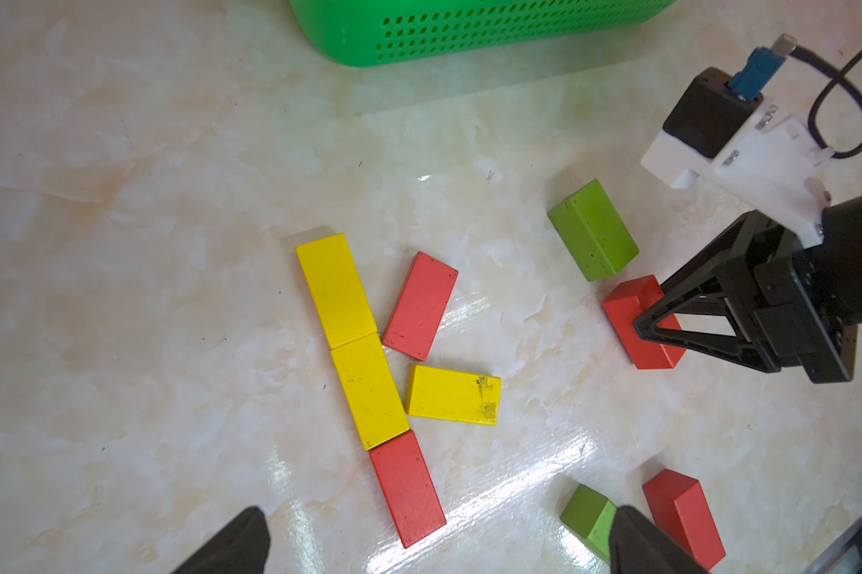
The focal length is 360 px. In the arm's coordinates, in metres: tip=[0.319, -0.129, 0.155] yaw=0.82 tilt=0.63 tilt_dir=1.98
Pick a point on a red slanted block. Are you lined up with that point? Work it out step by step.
Red slanted block: pixel (420, 306)
Where the gripper would land if it went straight down: (382, 430)
Error right in the image ≈ 0.023 m
Error up in the image ≈ 0.071 m
Image right, in the arm's axes = (cos(yaw), sin(yaw)) = (cos(0.82), sin(0.82)) = (0.682, 0.731)
Image up, in the arm's axes = (-sin(yaw), cos(yaw)) = (-0.731, 0.682)
Move = error right * image right + error up * image up = 0.023 * (0.682, 0.731) + 0.071 * (-0.731, 0.682) = (-0.036, 0.065) m
Goal = tip + move = (0.319, -0.129) + (-0.036, 0.065) = (0.283, -0.064) m
Length of the move = sqrt((-0.036)^2 + 0.065^2) = 0.074 m
Lined up (within 0.02 m)? 0.074 >= 0.02, so no
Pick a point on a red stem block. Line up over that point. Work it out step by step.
Red stem block: pixel (406, 487)
Where the gripper would land if it went straight down: (382, 430)
Error right in the image ≈ 0.015 m
Error up in the image ≈ -0.034 m
Image right, in the arm's axes = (cos(yaw), sin(yaw)) = (cos(0.82), sin(0.82)) = (0.682, 0.731)
Image up, in the arm's axes = (-sin(yaw), cos(yaw)) = (-0.731, 0.682)
Move = error right * image right + error up * image up = 0.015 * (0.682, 0.731) + (-0.034) * (-0.731, 0.682) = (0.035, -0.012) m
Goal = tip + move = (0.319, -0.129) + (0.035, -0.012) = (0.354, -0.141) m
Length of the move = sqrt(0.035^2 + (-0.012)^2) = 0.037 m
Lined up before the move (within 0.02 m)? 0.037 >= 0.02, so no
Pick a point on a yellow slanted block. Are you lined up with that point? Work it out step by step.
Yellow slanted block: pixel (452, 395)
Where the gripper would land if it went straight down: (382, 430)
Error right in the image ≈ 0.044 m
Error up in the image ≈ 0.017 m
Image right, in the arm's axes = (cos(yaw), sin(yaw)) = (cos(0.82), sin(0.82)) = (0.682, 0.731)
Image up, in the arm's axes = (-sin(yaw), cos(yaw)) = (-0.731, 0.682)
Move = error right * image right + error up * image up = 0.044 * (0.682, 0.731) + 0.017 * (-0.731, 0.682) = (0.018, 0.044) m
Goal = tip + move = (0.319, -0.129) + (0.018, 0.044) = (0.337, -0.085) m
Length of the move = sqrt(0.018^2 + 0.044^2) = 0.048 m
Lined up (within 0.02 m)? 0.048 >= 0.02, so no
